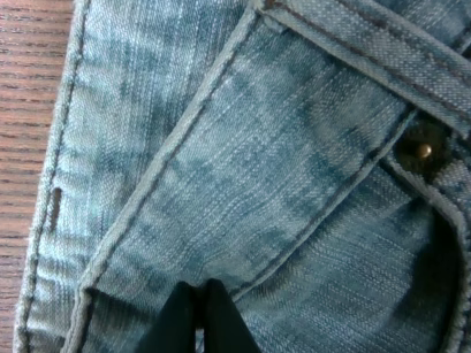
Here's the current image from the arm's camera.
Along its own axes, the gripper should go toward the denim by 0.01 m right and 0.06 m up.
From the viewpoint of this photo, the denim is 0.08 m away.
